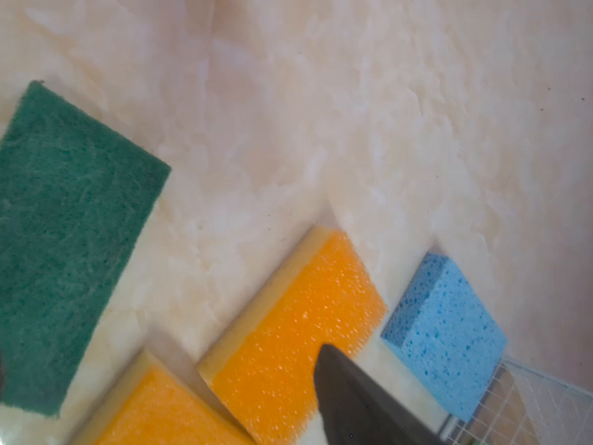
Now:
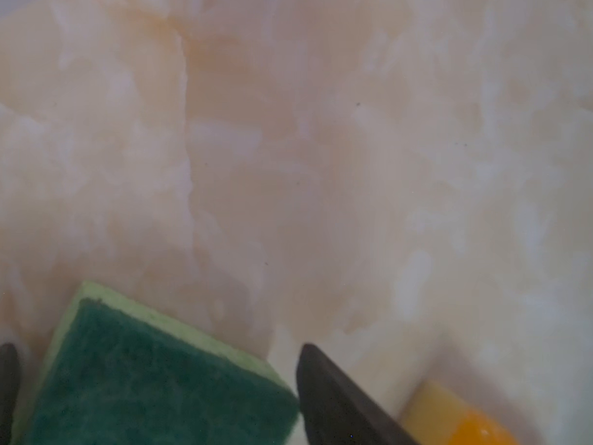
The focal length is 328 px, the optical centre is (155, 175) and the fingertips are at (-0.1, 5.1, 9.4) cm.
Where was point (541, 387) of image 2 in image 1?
[371, 243]
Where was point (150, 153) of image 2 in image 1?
[188, 50]
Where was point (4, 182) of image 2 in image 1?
[106, 44]
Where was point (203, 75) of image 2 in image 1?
[223, 12]
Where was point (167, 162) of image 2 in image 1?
[196, 57]
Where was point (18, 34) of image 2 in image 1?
out of view
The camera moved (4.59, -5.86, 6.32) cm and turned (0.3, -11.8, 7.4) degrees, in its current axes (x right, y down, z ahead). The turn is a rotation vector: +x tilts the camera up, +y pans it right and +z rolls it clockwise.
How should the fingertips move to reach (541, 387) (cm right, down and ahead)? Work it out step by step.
Match in image 1: (371, 243)
Lens distortion: small
With the camera's turn undone = (371, 243) rotated by (-0.3, 11.8, -7.4) degrees = (494, 219)
Parallax in y = 219 - 387 = -168 px
Pixels from centre = 219 - 175 = 44 px
Depth = (focal length · move down - pixels from centre · move ahead) / parallax = (328 · (-5.86) - 44 · 6.32) / (-168) = (-1922.08 - 278.08) / (-168) = -2200.16 / (-168) = 13.1 cm
Right of the camera ≈ 15.5 cm
Down from the camera ≈ 7.9 cm
Offset = (right, down, depth) - fingertips = (15.5, 7.9, 13.1) - (-0.1, 5.1, 9.4) = (15.6, 2.8, 3.7) cm
Between the fingers? no
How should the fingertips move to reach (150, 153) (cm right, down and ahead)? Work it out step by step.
Match in image 1: (188, 50)
Lens distortion: small, but non-square pixels can throw off triangulation
Estimated depth ≈ 10.3 cm
Right of the camera = (x - centre x) · depth / focal length = (150 - 155) · 10.3 / 328 = -0.2 cm
Down from the camera = (y - centre y) · depth / focal length = (153 - 175) · 10.3 / 328 = -0.7 cm
Offset = (right, down, depth) - fingertips = (-0.2, -0.7, 10.3) - (-0.1, 5.1, 9.4) = (-0.1, -5.8, 0.9) cm
Between the fingers? no
